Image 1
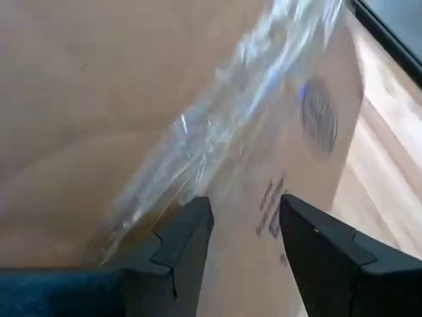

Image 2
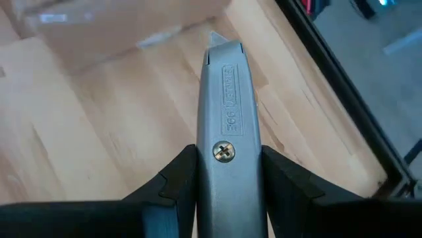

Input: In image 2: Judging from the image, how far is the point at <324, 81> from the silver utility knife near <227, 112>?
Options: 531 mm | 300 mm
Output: 300 mm
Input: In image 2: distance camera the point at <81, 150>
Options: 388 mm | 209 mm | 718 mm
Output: 209 mm
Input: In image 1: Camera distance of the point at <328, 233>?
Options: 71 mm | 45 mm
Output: 71 mm
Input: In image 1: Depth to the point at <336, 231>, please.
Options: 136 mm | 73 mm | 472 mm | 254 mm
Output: 73 mm
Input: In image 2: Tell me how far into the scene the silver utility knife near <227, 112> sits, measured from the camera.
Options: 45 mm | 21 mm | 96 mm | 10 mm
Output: 96 mm
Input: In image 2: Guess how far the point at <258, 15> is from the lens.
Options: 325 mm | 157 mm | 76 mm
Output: 325 mm
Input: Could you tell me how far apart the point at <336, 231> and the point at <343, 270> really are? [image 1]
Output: 13 mm
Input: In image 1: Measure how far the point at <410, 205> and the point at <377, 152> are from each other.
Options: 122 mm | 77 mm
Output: 77 mm
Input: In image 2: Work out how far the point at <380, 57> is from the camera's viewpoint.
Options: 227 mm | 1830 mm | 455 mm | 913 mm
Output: 1830 mm
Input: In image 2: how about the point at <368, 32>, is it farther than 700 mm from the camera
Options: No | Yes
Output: Yes
